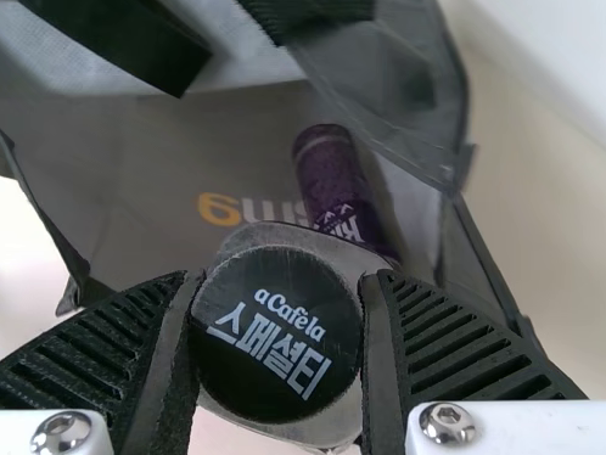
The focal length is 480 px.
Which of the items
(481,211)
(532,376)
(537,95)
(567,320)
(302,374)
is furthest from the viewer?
(537,95)

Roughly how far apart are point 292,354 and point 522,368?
0.044 meters

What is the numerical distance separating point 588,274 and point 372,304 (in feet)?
1.102

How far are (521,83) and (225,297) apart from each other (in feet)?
1.492

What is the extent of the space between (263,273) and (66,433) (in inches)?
1.94

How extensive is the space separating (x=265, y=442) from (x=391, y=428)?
0.304 metres

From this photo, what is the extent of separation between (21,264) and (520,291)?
0.459 meters

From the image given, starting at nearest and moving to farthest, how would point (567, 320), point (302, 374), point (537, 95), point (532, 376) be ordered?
1. point (532, 376)
2. point (302, 374)
3. point (567, 320)
4. point (537, 95)

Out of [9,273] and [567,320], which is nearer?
[567,320]

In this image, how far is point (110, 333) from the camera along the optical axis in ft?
0.300

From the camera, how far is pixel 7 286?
46.0 centimetres

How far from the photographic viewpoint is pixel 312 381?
0.321ft

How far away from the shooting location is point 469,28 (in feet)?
1.605

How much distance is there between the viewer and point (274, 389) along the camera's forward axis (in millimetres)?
98

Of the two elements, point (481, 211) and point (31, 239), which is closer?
point (481, 211)

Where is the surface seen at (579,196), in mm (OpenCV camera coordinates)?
(237, -27, 401)

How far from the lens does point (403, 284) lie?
0.111 meters

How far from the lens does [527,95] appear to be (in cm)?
46.4

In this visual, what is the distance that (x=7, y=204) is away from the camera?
0.519 m

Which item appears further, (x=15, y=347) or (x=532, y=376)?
(x=15, y=347)

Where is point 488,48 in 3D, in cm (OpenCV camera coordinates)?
(18.6, -17.9, 47.8)

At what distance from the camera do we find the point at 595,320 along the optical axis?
13.58 inches

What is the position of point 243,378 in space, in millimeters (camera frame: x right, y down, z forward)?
(-12, 32, 99)
